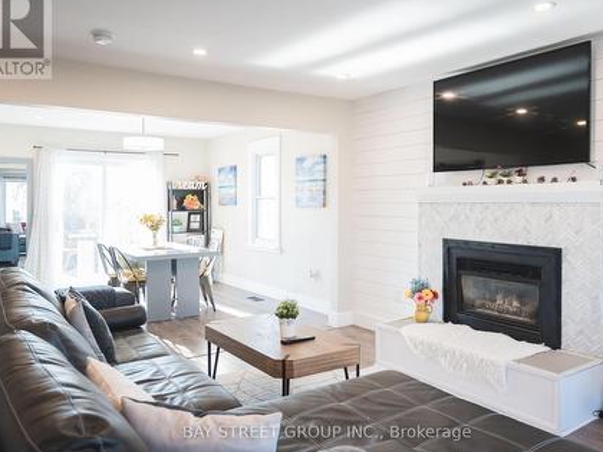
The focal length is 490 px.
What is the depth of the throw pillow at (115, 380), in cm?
153.5
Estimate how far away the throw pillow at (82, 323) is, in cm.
257.8
